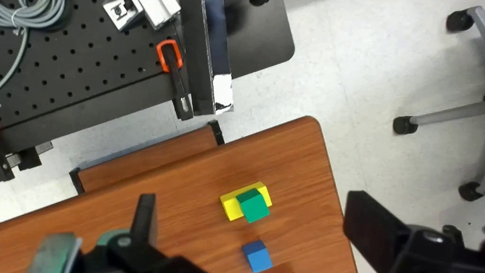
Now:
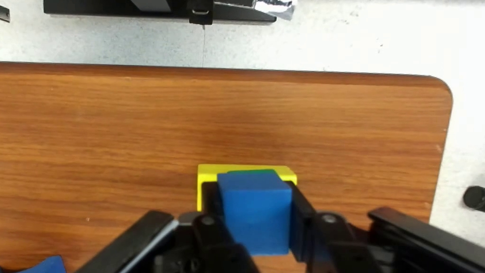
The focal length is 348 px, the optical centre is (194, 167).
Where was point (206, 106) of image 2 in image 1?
[212, 169]
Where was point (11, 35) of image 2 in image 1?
hidden
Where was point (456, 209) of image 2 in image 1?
[393, 138]
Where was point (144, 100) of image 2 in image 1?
[183, 178]
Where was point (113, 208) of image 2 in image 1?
[186, 233]
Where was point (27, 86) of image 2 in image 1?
[126, 193]
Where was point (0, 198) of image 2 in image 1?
hidden
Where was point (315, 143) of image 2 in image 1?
[268, 166]
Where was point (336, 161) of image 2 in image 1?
[280, 170]
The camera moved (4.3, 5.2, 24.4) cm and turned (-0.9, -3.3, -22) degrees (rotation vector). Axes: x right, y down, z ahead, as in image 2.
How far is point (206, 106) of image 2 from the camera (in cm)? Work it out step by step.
In image 1: (212, 169)
Lens distortion: small
With the camera's turn undone = (212, 169) rotated by (0.9, 3.3, 22) degrees = (231, 174)
Disparity in y = 174 - 106 = 68 px
Pixels from centre = 174 - 167 = 7 px
Depth = (focal length * move down - pixels from centre * move ahead) / disparity = (348 * 5.2 - 7 * 24.4) / 68 = (1809.6 - 170.8) / 68 = 1638.8 / 68 = 24.1 cm
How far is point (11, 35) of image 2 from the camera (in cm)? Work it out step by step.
In image 1: hidden, so can't triangulate
Depth: about 94.7 cm
